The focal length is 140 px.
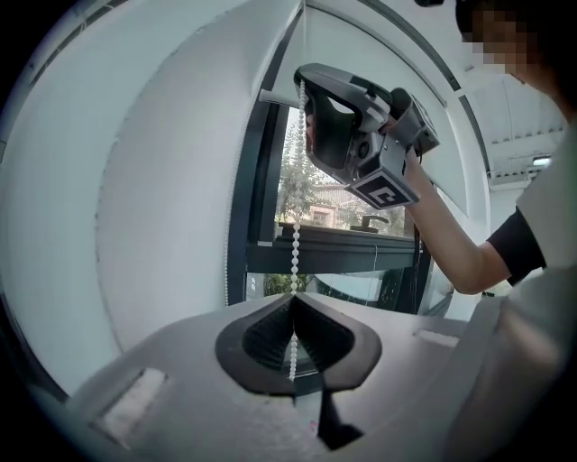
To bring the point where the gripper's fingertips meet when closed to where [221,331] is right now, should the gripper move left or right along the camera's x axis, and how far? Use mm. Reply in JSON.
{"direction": "left", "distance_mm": 40}

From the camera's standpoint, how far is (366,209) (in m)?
0.412

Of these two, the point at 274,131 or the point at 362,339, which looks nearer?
the point at 362,339

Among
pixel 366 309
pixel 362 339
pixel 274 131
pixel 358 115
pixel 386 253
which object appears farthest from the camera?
pixel 386 253

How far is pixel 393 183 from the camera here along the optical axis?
0.323 feet

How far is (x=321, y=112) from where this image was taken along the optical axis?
0.116 metres

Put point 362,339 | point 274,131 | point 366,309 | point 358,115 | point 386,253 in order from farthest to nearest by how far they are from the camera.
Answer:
1. point 386,253
2. point 274,131
3. point 358,115
4. point 366,309
5. point 362,339

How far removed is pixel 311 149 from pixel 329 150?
0.020 metres

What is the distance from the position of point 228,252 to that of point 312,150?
222mm

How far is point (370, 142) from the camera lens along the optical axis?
0.097 metres

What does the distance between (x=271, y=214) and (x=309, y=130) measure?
0.611 ft

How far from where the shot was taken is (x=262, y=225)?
284mm

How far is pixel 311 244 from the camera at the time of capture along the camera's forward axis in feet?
1.059

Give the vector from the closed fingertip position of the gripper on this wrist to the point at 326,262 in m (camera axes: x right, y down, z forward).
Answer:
(0.088, 0.032, 0.230)

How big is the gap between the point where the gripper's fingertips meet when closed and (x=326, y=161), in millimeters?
134

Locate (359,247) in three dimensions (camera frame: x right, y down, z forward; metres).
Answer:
(0.201, 0.053, 0.366)

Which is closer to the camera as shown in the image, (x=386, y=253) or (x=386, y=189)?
(x=386, y=189)

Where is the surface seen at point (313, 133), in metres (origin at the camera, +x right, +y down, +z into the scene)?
(0.026, -0.103, 0.128)

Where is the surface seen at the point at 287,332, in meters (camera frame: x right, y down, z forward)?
(-0.002, 0.080, 0.091)

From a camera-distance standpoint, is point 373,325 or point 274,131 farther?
point 274,131

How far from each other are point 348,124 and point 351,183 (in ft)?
0.216

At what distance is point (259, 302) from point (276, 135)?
0.335 metres

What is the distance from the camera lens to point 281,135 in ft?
0.941

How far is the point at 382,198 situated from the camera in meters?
0.123

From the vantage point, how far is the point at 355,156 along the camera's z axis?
12.2 cm

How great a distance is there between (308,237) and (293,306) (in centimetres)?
23.2

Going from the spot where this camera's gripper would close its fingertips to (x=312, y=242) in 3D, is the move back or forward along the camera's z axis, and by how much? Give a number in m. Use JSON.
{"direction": "forward", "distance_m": 0.213}
